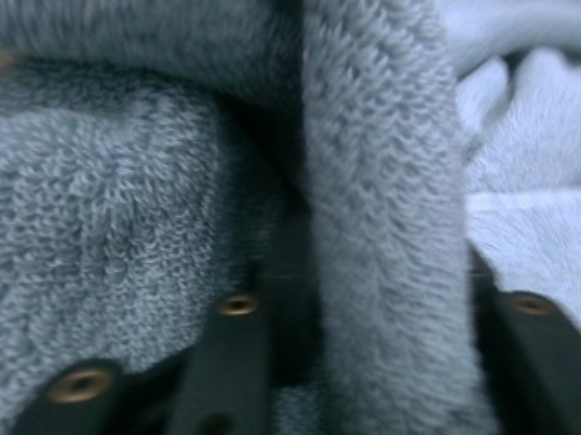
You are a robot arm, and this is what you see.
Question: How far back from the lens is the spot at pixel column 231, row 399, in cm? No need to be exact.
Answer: Maybe 5 cm.

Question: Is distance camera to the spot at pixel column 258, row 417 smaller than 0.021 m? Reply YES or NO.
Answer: NO

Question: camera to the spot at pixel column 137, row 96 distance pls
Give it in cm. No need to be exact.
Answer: The camera is 9 cm from the spot at pixel column 137, row 96.

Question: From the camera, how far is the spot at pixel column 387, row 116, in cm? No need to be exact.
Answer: I'd estimate 6 cm.

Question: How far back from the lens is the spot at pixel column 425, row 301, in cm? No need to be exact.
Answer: It's 6 cm away.

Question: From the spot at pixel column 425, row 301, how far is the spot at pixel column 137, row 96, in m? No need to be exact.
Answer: Somewhere around 0.08 m.

